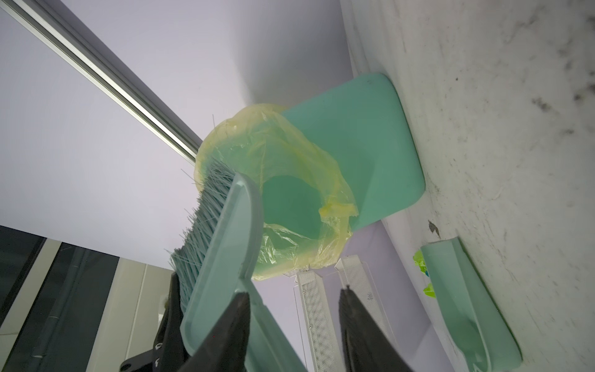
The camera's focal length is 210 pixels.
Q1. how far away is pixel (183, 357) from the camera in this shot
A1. around 16.8 cm

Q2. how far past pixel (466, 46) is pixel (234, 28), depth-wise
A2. around 21.6 cm

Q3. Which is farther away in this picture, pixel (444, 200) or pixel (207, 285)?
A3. pixel (444, 200)

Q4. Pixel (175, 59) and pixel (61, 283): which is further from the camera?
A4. pixel (61, 283)

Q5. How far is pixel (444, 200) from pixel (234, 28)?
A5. around 38.3 cm

